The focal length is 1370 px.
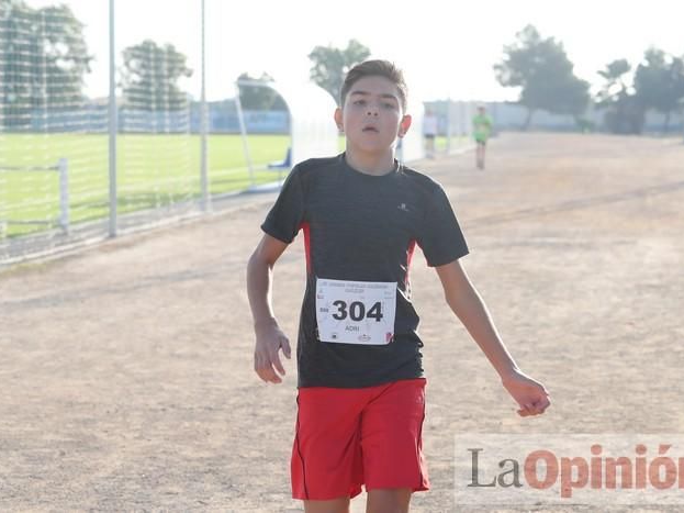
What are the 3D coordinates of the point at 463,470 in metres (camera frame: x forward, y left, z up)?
(6.08, -0.54, -0.95)

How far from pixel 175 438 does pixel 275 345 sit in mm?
2966

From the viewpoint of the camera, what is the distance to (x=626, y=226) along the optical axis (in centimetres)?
1940

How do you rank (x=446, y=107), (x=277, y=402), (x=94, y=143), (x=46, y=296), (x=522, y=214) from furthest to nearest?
1. (x=446, y=107)
2. (x=94, y=143)
3. (x=522, y=214)
4. (x=46, y=296)
5. (x=277, y=402)

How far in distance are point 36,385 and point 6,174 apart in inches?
990

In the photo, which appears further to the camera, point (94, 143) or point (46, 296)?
point (94, 143)

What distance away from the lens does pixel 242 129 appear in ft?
103

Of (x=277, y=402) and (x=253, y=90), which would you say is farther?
(x=253, y=90)

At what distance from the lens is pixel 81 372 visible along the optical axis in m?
8.34

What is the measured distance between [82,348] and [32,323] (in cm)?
129

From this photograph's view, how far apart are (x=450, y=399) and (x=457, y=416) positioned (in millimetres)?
459

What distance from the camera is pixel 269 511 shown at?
214 inches

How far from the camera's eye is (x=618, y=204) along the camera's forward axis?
24123 millimetres

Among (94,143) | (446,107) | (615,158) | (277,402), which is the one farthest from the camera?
(446,107)

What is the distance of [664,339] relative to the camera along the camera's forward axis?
9577 millimetres

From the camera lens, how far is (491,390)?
7.84 metres

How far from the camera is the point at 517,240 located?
1739cm

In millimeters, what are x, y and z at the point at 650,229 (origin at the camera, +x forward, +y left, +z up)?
(19030, -4300, 383)

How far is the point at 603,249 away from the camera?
16.1 meters

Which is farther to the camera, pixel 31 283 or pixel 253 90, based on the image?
pixel 253 90

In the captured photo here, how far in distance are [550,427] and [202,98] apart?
16.9m

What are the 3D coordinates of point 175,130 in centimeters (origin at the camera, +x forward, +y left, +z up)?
(2495, 305, 231)

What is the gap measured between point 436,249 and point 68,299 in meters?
8.12
